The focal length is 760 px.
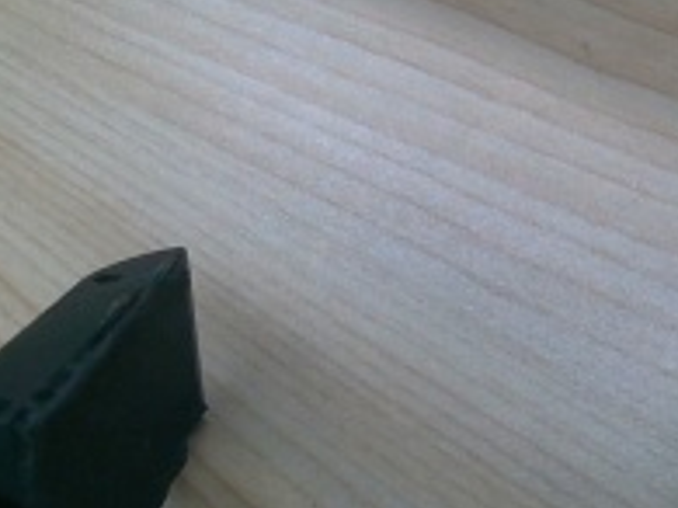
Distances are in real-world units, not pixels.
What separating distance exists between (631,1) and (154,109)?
3.37 inches

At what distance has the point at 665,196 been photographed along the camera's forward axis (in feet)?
0.367

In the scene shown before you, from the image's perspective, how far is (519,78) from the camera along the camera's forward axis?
0.125 metres

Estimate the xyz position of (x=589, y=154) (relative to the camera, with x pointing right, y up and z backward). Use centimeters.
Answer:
(4.0, 1.6, -11.7)

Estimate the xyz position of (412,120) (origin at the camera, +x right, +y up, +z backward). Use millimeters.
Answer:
(12, 22, -124)

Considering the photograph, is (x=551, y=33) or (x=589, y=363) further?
(x=551, y=33)

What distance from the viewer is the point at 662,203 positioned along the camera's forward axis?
111 mm

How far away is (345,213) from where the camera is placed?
0.386 ft

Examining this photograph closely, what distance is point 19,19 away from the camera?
143mm

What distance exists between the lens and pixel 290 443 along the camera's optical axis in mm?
103

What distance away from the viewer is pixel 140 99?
0.132 metres

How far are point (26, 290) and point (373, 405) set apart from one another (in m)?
0.055

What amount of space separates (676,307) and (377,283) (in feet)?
0.143

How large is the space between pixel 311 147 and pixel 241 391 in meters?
0.041

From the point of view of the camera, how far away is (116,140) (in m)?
0.129

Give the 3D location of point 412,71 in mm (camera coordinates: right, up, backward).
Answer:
(13, 31, -128)

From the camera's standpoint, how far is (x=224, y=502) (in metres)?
0.101

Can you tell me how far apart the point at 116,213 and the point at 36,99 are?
2.9 centimetres

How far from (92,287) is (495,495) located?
0.055 meters

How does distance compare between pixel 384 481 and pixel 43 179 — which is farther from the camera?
pixel 43 179
